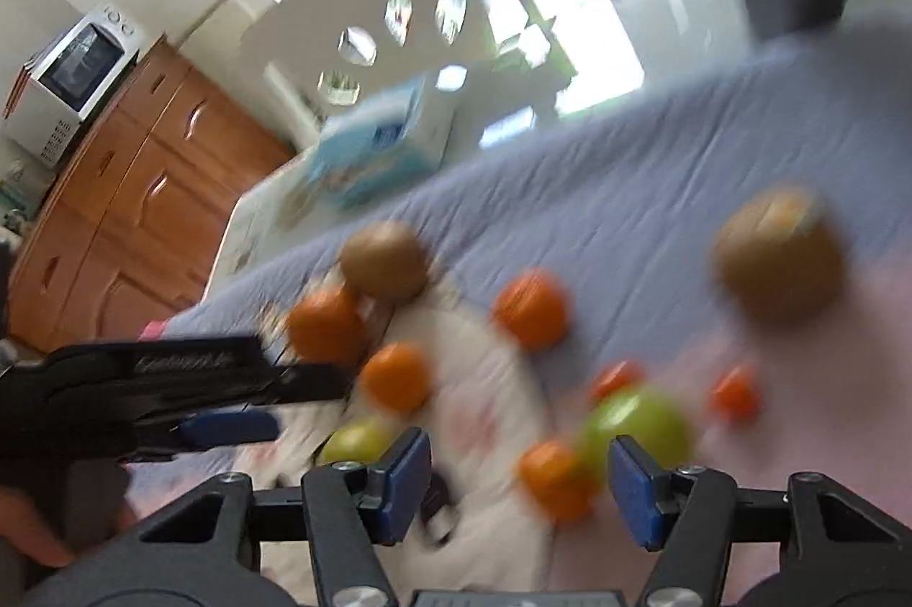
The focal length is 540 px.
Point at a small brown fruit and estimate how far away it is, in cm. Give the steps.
Position in the image: (384, 261)
Edge pixels: (366, 228), (403, 301)
Size in the image = sqrt((403 - 366)^2 + (301 - 228)^2) = 82 px
Actual size ≈ 5.5 cm
Depth = focal length * actual size / size in the image = 540 * 5.5 / 82 = 36.2 cm
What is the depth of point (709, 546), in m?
0.07
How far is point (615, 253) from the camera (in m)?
0.29
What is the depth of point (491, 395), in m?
0.29
